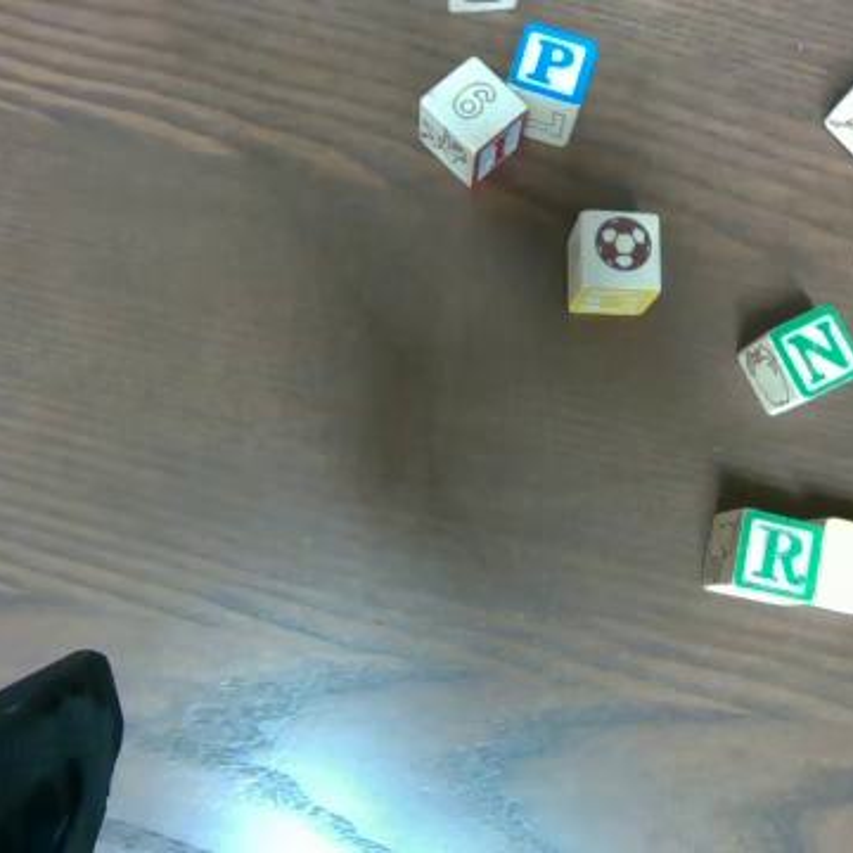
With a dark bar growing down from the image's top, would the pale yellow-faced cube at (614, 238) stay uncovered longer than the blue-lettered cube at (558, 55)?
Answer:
yes
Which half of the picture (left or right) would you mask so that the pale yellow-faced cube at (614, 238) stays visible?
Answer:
left
